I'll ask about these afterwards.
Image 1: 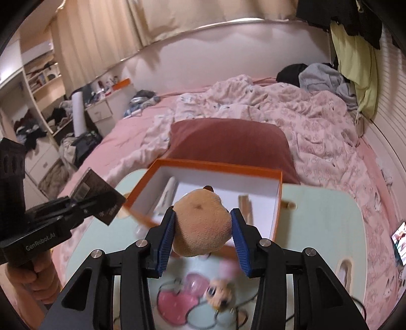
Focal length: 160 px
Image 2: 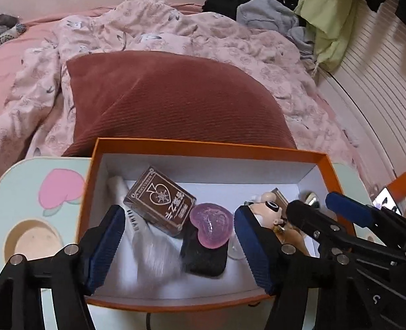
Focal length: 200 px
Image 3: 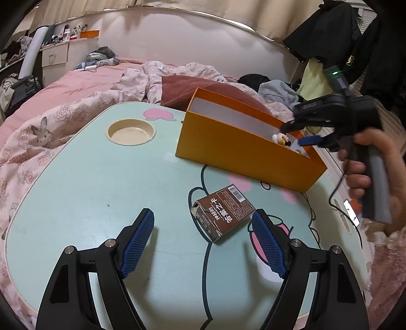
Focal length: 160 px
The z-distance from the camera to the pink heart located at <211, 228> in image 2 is 156 mm.
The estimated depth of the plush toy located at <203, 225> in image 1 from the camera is 105 mm.
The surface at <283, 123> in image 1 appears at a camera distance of 519 mm.
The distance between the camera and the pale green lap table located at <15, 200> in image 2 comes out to 152 mm.
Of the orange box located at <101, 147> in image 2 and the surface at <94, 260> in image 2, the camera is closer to the surface at <94, 260> in image 2.
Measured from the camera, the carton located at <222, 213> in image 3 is 139 mm away.
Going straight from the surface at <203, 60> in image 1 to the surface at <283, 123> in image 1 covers 934 mm.
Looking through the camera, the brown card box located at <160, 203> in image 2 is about 169 mm away.
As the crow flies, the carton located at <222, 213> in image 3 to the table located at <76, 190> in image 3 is 151 mm.
